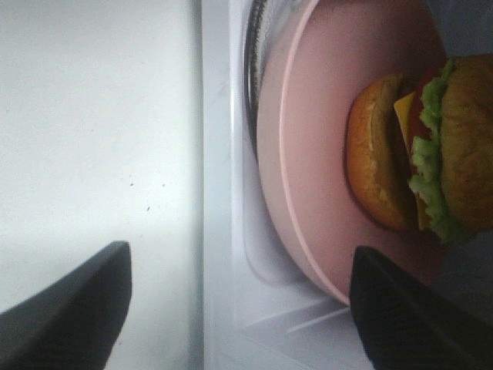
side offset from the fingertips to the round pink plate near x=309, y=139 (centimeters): 4 to the right
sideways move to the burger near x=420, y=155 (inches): 3 to the right
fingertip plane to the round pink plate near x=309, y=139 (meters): 0.11
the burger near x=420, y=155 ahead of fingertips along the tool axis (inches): 3
